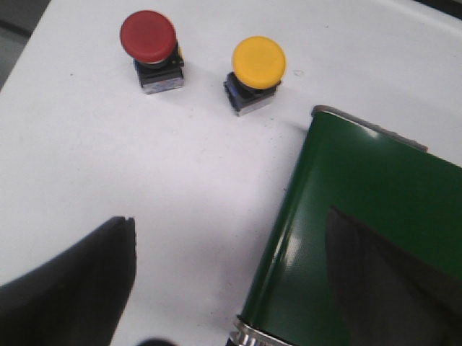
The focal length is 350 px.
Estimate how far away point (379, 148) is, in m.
0.248
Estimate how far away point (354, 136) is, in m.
0.248
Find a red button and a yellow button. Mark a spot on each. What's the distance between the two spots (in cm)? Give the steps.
Red button: at (148, 35), depth: about 24.5 cm
Yellow button: at (258, 58), depth: about 24.8 cm
Offset in the image plane: about 7.8 cm
Depth offset = 24.8 - 24.5 = 0.3 cm
Straight-line distance = sqrt(offset in the image plane^2 + depth offset^2) = sqrt(7.8^2 + 0.3^2) = 7.8 cm
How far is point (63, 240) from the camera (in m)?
0.287
